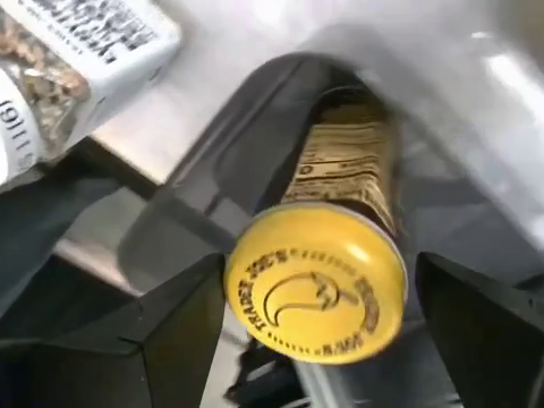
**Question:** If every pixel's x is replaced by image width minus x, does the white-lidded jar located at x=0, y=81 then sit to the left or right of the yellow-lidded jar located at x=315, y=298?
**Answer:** right

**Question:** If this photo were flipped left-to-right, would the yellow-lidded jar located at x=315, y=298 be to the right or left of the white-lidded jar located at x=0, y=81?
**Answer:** left

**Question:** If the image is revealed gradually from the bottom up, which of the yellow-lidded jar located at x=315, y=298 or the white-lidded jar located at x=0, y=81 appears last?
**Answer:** the white-lidded jar

